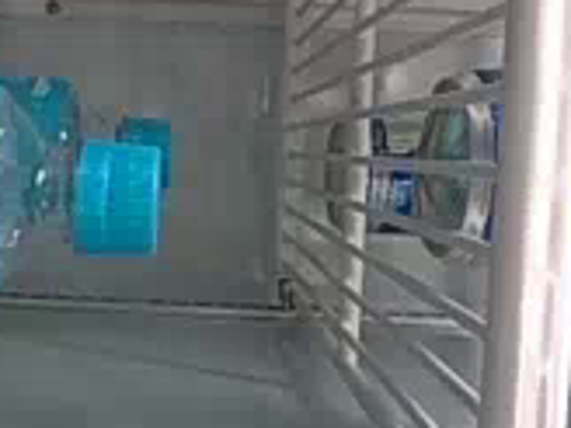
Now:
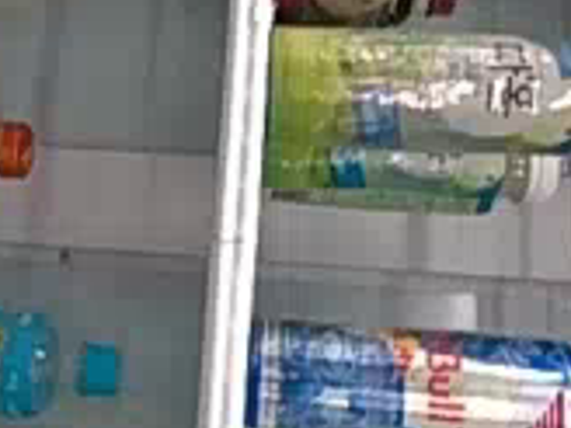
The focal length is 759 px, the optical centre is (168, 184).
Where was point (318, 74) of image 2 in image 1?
out of view
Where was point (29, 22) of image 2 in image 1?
out of view
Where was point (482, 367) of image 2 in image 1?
out of view
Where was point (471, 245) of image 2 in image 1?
out of view
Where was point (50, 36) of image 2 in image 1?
out of view
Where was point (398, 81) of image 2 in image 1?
out of view
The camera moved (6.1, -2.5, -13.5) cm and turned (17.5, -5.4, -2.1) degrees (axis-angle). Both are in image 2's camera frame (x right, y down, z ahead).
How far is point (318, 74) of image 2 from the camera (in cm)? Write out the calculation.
Same point in image 1: out of view, so can't triangulate
Estimated depth: about 33.5 cm
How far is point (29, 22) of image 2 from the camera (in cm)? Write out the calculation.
Same point in image 1: out of view, so can't triangulate
Estimated depth: about 68.9 cm
